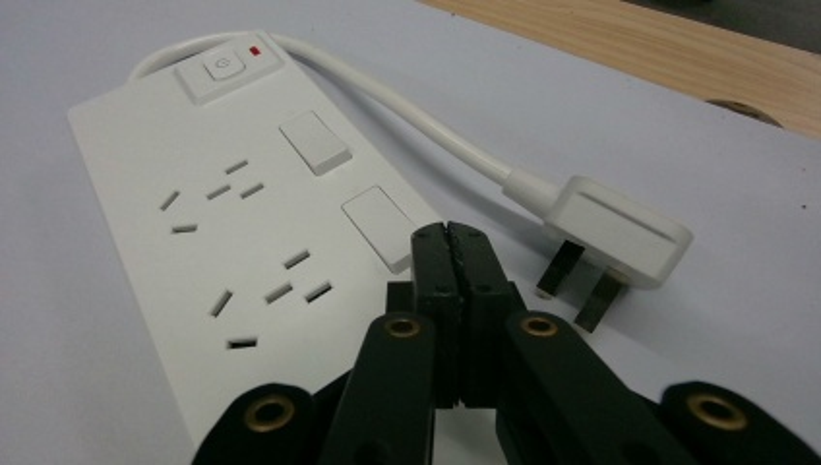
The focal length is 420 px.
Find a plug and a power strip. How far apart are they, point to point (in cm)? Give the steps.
Plug: pixel (614, 235), depth ≈ 11.1 cm
Power strip: pixel (264, 212), depth ≈ 13.0 cm
Offset in the image plane ≈ 9.9 cm
Depth offset = 13.0 - 11.1 = 1.9 cm
Total distance = √(offset in the image plane² + depth offset²) = √(9.9² + 1.9²) = 10.1 cm
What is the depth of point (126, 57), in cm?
22.1
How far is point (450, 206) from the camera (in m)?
0.159
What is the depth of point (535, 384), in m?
0.059
